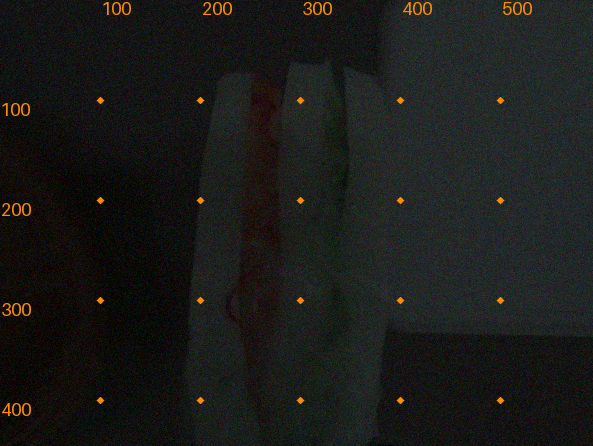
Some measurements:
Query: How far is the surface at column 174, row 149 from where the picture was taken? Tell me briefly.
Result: The depth of the surface at column 174, row 149 is 455mm.
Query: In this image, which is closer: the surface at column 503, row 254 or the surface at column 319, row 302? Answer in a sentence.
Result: Of the surface at column 503, row 254 and the surface at column 319, row 302, the lower depth value goes to the surface at column 319, row 302.
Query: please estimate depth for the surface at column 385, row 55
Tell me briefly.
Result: The surface at column 385, row 55 sits 418mm from the camera.
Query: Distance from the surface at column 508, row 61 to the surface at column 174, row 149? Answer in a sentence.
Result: The distance separating the surface at column 174, row 149 and the surface at column 508, row 61 is roughly 255mm.
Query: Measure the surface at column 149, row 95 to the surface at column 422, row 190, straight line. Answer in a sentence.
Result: The vector from the surface at column 149, row 95 to the surface at column 422, row 190 has a length of 214mm.
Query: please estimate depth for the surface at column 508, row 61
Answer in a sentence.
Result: The camera is separated from the surface at column 508, row 61 by 407mm.
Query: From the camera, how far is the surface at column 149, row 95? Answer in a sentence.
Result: The surface at column 149, row 95 appears at a camera distance of 447mm.
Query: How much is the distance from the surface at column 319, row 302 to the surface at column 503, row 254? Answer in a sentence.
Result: The straight-line distance between the surface at column 319, row 302 and the surface at column 503, row 254 is 367mm.
